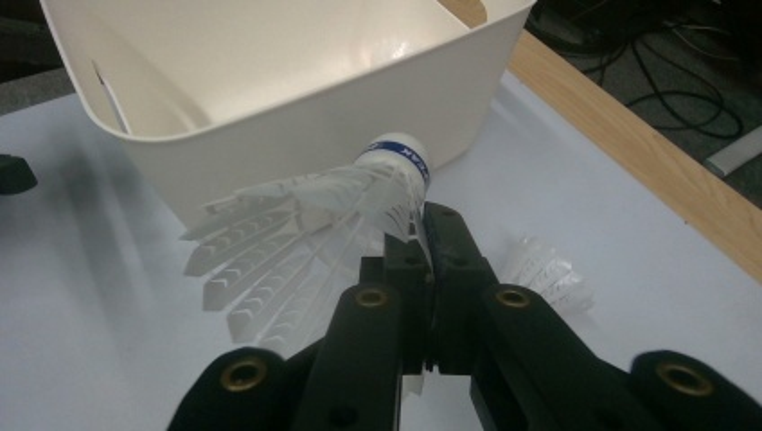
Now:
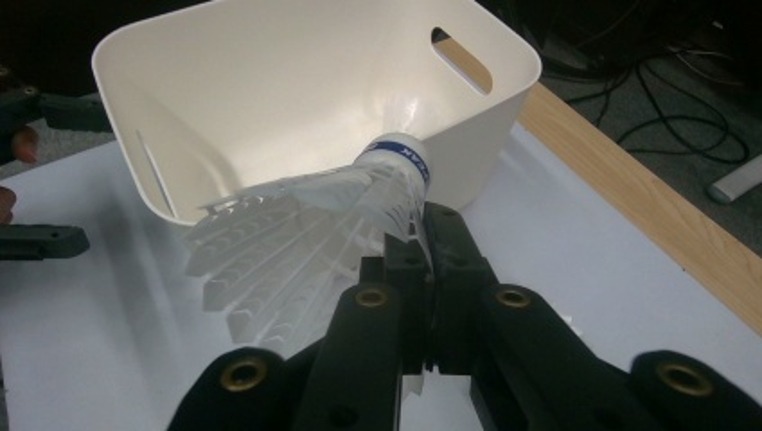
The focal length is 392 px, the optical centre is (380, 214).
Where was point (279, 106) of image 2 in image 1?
[257, 52]
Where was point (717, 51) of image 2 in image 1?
[714, 25]
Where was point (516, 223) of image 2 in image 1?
[511, 176]
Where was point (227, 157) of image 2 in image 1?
[202, 107]
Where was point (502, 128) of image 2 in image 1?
[497, 59]
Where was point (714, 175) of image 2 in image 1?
[708, 150]
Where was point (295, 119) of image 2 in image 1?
[276, 68]
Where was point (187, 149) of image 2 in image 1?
[157, 96]
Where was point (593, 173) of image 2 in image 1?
[592, 128]
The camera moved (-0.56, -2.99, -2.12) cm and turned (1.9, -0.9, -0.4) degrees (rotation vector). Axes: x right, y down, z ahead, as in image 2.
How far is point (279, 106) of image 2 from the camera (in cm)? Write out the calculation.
Match in image 1: (257, 52)
Lens distortion: small
With the camera's turn undone = (257, 52) rotated by (-1.9, 0.9, 0.4) degrees = (266, 67)
Disparity in y = 67 - 106 = -39 px
Pixels from centre = 67 - 214 = -147 px
Depth = (focal length * move down - pixels from centre * move ahead) / disparity = (392 * (-2.99) - (-147) * (-2.12)) / (-39) = (-1172.08 - 311.64) / (-39) = -1483.72 / (-39) = 38.0 cm
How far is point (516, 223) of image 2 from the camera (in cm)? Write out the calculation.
Match in image 1: (511, 176)
Lens distortion: small
With the camera's turn undone = (511, 176) rotated by (-1.9, 0.9, 0.4) degrees = (518, 190)
Disparity in y = 190 - 223 = -33 px
Pixels from centre = 190 - 214 = -24 px
Depth = (focal length * move down - pixels from centre * move ahead) / disparity = (392 * (-2.99) - (-24) * (-2.12)) / (-33) = (-1172.08 - 50.88) / (-33) = -1222.96 / (-33) = 37.1 cm
